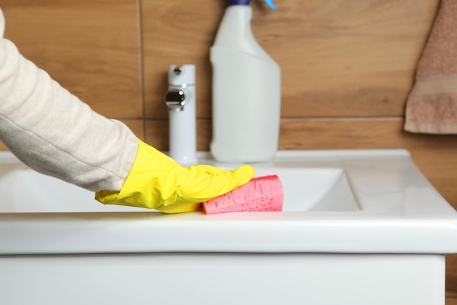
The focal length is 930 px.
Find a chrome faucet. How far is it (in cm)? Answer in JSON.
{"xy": [182, 113], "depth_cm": 169.5}
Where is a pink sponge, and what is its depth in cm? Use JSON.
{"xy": [250, 197], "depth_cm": 131.4}
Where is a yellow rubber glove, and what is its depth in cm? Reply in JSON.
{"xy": [172, 183], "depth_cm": 122.3}
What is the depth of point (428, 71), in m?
1.716
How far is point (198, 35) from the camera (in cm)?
177.0
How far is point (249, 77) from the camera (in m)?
1.668
